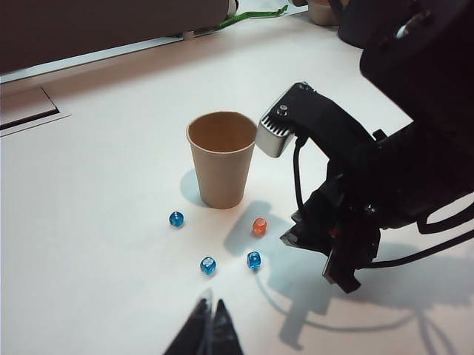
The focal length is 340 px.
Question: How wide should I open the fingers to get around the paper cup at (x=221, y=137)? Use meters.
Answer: 0.058 m

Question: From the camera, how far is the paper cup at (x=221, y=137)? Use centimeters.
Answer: 38.6 cm

